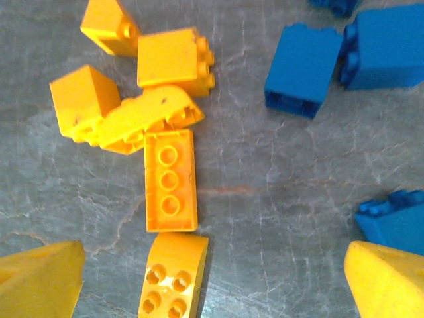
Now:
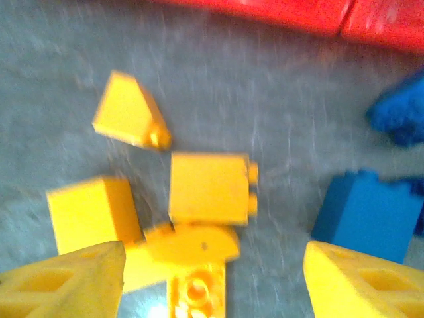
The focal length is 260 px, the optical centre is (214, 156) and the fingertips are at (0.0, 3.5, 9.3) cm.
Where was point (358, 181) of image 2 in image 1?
[290, 30]
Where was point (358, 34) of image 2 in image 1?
out of view
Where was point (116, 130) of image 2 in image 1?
[96, 28]
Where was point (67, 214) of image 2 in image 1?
[64, 95]
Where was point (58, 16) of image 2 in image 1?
out of view
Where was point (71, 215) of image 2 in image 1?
[66, 95]
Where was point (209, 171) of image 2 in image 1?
[165, 44]
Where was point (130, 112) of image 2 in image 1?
[106, 13]
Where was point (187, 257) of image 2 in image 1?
[152, 111]
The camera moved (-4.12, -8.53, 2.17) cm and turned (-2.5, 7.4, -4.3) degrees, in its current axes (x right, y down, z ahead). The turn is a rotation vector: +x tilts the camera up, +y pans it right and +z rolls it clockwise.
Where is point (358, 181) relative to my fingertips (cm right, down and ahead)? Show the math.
In image 1: (290, 30)
Lens distortion: small
Corrected for the turn = (290, 30) rotated by (2.5, -7.4, 4.3) degrees = (265, 25)
Shift in y = 25 - 181 = -156 px
Pixels from centre = 25 - 156 = -131 px
Depth = (focal length * move down - pixels from centre * move ahead) / shift = (260 * (-8.53) - (-131) * 2.17) / (-156) = (-2217.8 - (-284.27)) / (-156) = -1933.53 / (-156) = 12.4 cm
Right of the camera = (x - centre x) * depth / focal length = (358 - 214) * 12.4 / 260 = 6.9 cm
Down from the camera = (y - centre y) * depth / focal length = (181 - 156) * 12.4 / 260 = 1.2 cm
From the fingertips = (right, down, depth) - fingertips = (6.9, 1.2, 12.4) - (0.0, 3.5, 9.3) = (6.9, -2.3, 3.1) cm
Would closing now pinch that exact spot? no
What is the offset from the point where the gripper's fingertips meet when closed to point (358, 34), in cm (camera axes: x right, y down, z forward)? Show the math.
In image 1: out of view, so can't triangulate
Depth by eye: about 13.0 cm
Right of the camera = (x - centre x) * depth / focal length = (358 - 214) * 13.0 / 260 = 7.2 cm
Down from the camera = (y - centre y) * depth / focal length = (34 - 156) * 13.0 / 260 = -6.1 cm
From the fingertips = (right, down, depth) - fingertips = (7.2, -6.1, 13.0) - (0.0, 3.5, 9.3) = (7.2, -9.6, 3.7) cm
Would closing now pinch that exact spot? no
